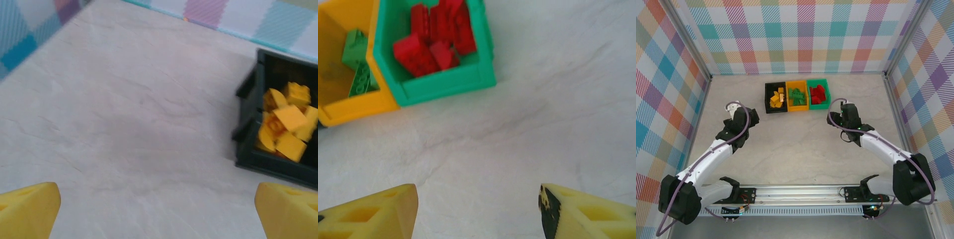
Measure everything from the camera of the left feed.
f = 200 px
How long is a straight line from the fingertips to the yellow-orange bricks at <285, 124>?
23.0 centimeters
